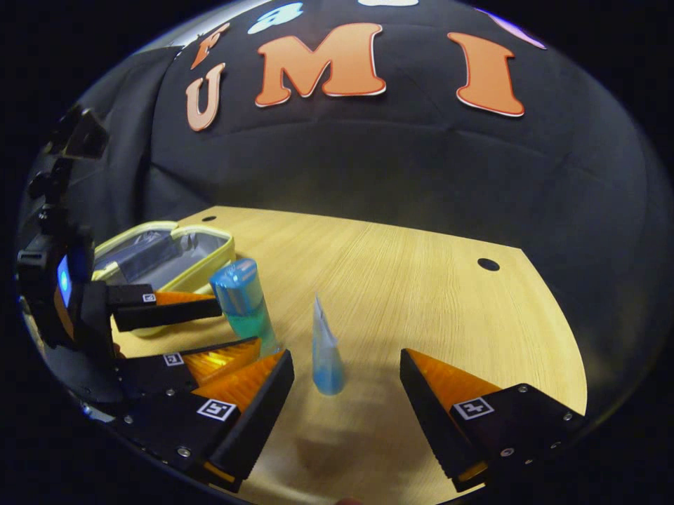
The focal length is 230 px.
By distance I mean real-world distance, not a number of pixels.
The distance of the point at column 281, row 339 from the point at column 232, row 171 is about 623mm.
Out of the point at column 232, row 171 and the point at column 247, row 306, closest to the camera is the point at column 247, row 306.
The real-world distance between the point at column 241, row 242 and the point at column 225, row 109 is approximately 486mm.
